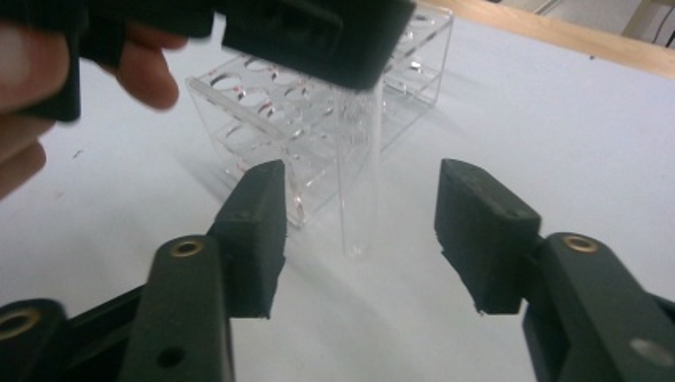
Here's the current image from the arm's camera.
Q: Figure out whether the surface at (521,245) or the surface at (193,220) is nearer the camera.
A: the surface at (521,245)
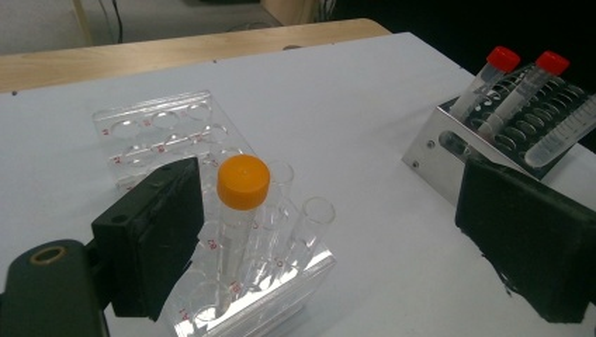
Q: Figure out whether the surface at (428,221) or the surface at (151,247) is nearer the camera.
A: the surface at (151,247)
